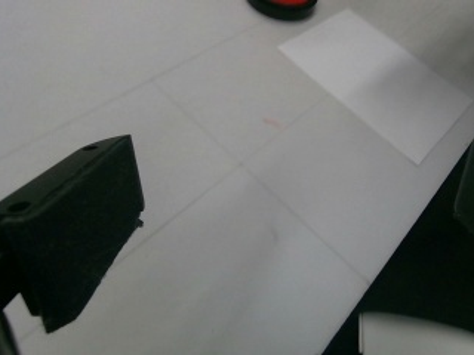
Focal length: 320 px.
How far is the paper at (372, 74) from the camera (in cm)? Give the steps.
True span ~ 14.6 cm
Edges: (314, 28), (445, 132)
Apparent span = sqrt((445 - 314)**2 + (132 - 28)**2) = 167 px
Depth = focal length * true span / apparent span = 320 * 14.6 / 167 = 28.0 cm
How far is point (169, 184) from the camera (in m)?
0.193
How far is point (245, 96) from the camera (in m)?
0.237
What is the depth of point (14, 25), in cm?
22.7
